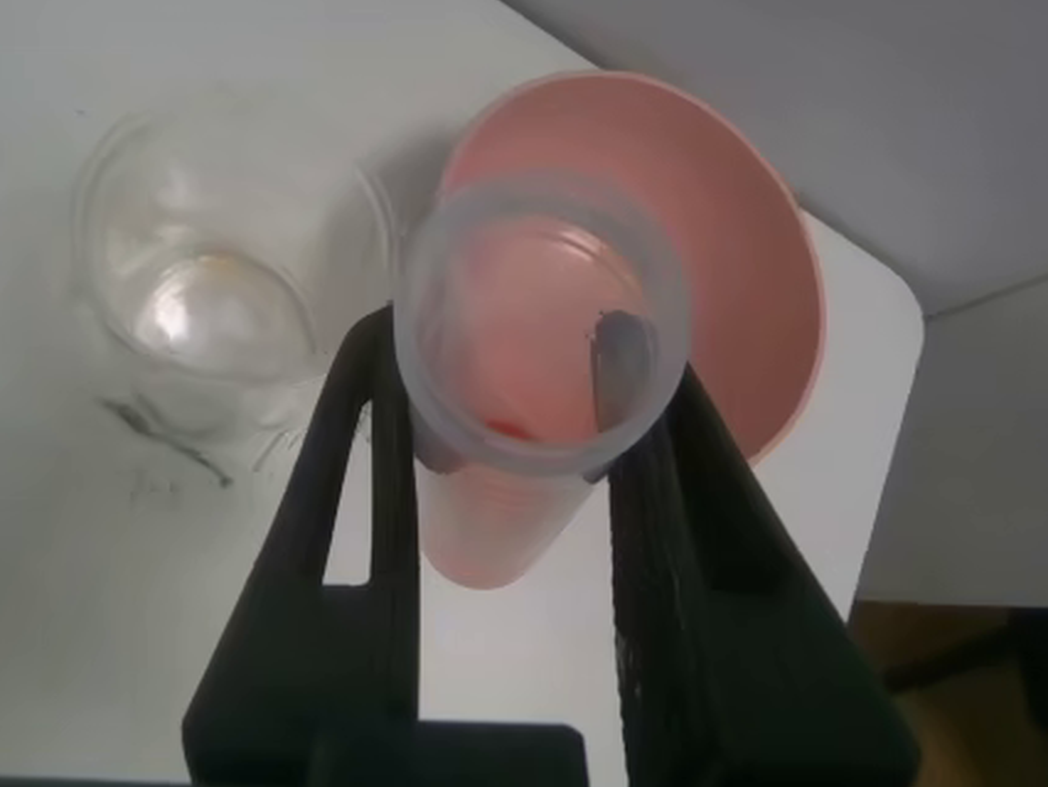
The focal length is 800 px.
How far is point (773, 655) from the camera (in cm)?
7.4
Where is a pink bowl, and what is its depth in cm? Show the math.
Position in the image: (606, 126)
Opposite edges: (512, 95), (817, 358)
Span in the image = sqrt((817 - 512)^2 + (358 - 95)^2) = 403 px
Actual span: about 14.4 cm
Depth = focal length * actual span / span in the image = 800 * 14.4 / 403 = 28.6 cm
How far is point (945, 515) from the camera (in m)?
0.614
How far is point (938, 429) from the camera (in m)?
0.516
